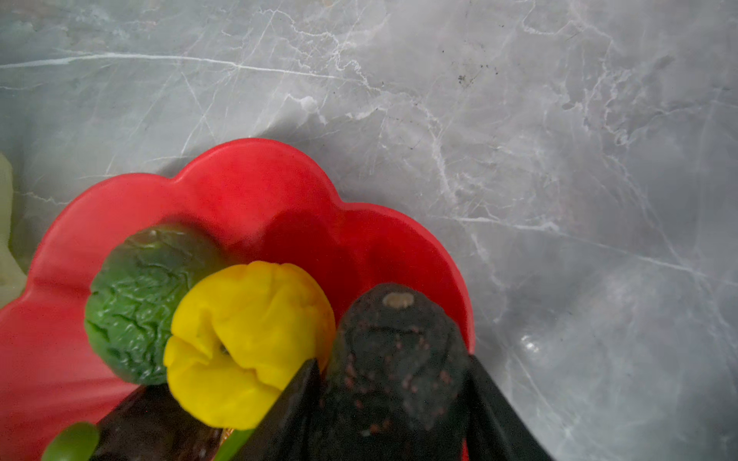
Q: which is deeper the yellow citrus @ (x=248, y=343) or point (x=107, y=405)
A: Point (x=107, y=405)
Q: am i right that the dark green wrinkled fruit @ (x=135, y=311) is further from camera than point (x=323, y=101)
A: Nope
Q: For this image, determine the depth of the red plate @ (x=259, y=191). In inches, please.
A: 5 inches
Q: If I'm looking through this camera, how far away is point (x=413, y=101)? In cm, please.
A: 17 centimetres
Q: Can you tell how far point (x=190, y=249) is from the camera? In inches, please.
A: 5 inches
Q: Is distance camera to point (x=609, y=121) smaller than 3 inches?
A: Nope
